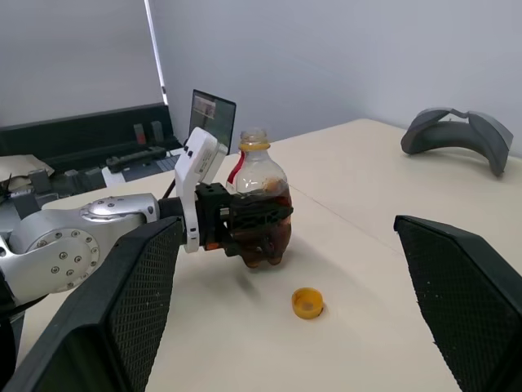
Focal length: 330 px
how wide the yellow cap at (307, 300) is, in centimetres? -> Somewhere near 2.9 cm.
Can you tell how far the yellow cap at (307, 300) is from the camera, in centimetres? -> I'd say 32.0 cm.
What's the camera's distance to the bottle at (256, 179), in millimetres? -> Around 317 mm.
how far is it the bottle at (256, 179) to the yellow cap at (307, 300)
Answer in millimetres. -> Close to 129 mm.
